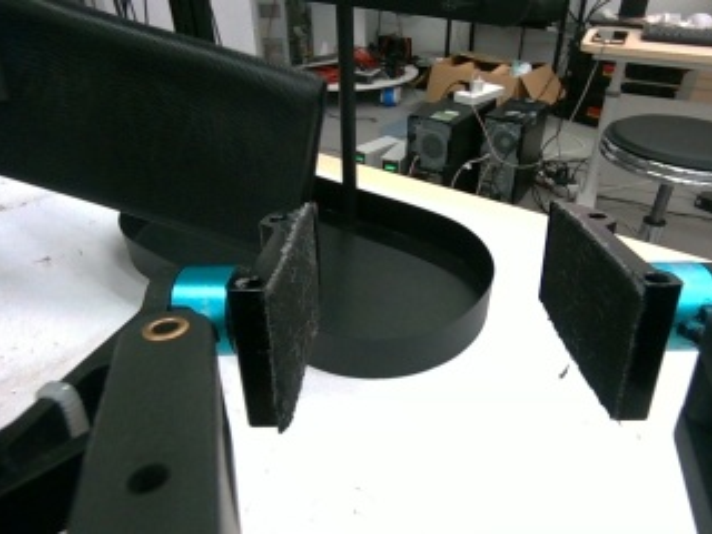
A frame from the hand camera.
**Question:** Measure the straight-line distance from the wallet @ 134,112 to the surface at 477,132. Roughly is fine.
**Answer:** about 159 centimeters

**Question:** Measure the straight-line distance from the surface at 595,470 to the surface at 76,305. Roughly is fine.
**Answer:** about 33 centimeters

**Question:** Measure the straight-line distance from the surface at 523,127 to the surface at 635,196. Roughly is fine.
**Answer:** about 62 centimeters

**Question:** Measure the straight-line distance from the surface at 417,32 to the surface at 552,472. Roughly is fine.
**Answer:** about 351 centimeters

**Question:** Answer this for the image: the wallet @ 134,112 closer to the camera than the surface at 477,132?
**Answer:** yes

